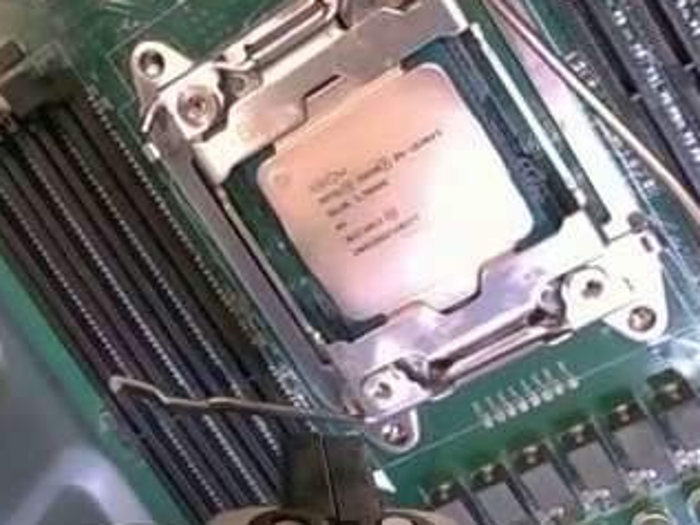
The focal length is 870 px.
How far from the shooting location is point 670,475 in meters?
0.189

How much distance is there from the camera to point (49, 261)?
7.44 inches

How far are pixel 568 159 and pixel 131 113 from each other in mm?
88

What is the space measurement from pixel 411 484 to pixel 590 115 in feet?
0.290

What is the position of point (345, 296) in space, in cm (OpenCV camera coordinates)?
(-0.1, 0.7, 17.7)

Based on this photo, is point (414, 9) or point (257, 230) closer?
point (414, 9)

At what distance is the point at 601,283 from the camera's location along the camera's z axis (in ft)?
0.563

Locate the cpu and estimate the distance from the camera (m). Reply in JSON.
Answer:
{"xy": [398, 208], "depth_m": 0.169}

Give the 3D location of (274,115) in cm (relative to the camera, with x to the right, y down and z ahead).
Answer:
(-1.5, -2.8, 16.6)

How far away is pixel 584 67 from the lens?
16.3 cm

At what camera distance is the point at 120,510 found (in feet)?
0.677

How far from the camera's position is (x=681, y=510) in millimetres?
193

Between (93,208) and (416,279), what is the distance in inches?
2.69

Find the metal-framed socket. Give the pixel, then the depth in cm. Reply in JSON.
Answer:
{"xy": [215, 111], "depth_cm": 16.7}

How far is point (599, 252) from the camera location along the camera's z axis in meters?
0.169

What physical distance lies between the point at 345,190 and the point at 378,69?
0.024 m

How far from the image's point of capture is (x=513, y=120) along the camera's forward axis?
0.543ft

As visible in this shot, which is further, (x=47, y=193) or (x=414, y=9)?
(x=47, y=193)
